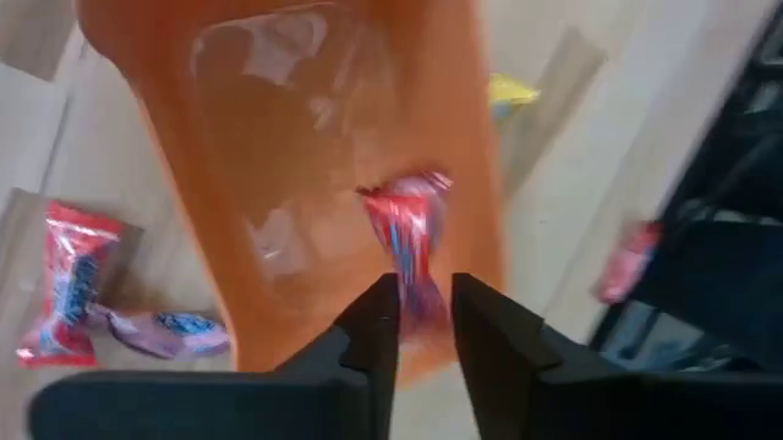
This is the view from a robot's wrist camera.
How far is the orange tray seen at (307, 160) from my fingertips?
A: 95 millimetres
B: 193 millimetres
A
